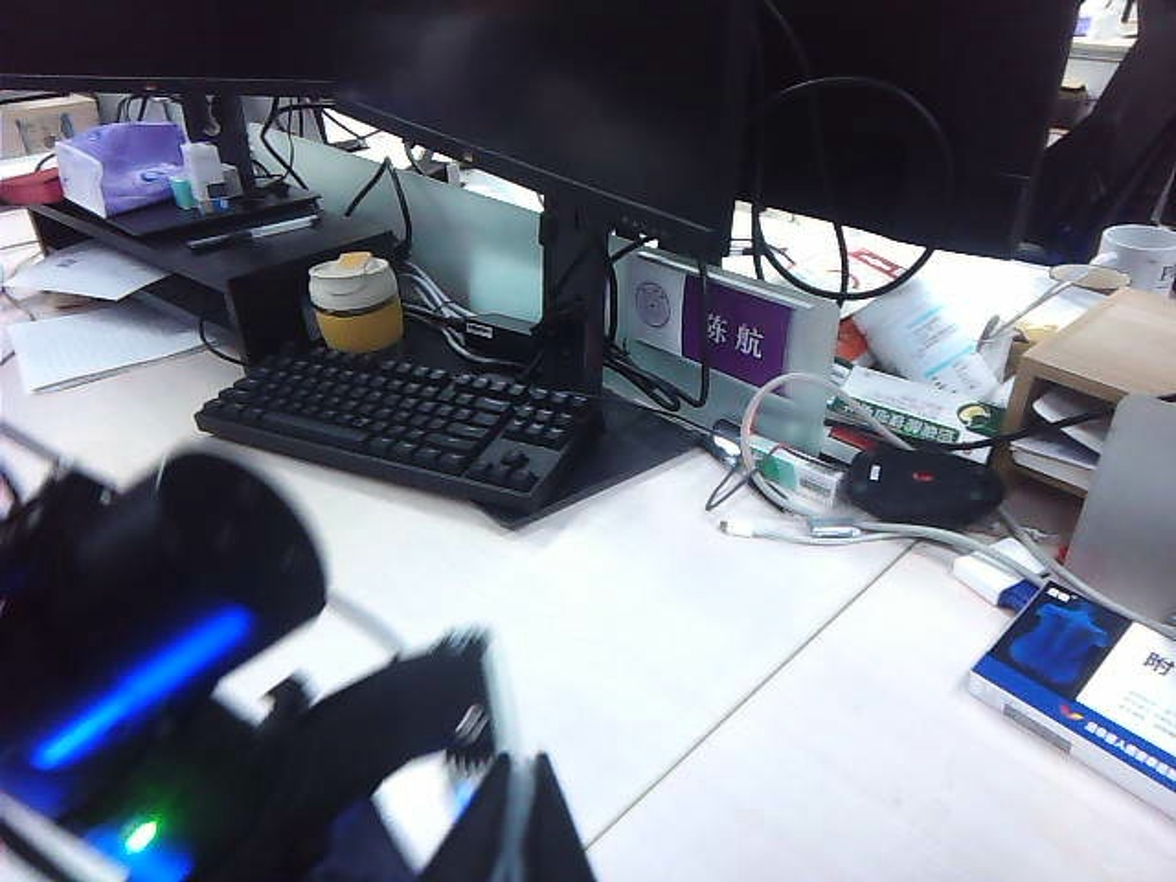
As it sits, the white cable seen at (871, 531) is 0.016 meters tall.
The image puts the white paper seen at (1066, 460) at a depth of 0.611 meters.
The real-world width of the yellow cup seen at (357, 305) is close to 0.083 meters.
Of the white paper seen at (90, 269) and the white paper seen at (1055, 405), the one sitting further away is the white paper seen at (90, 269).
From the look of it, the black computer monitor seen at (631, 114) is 0.489 meters from the camera.
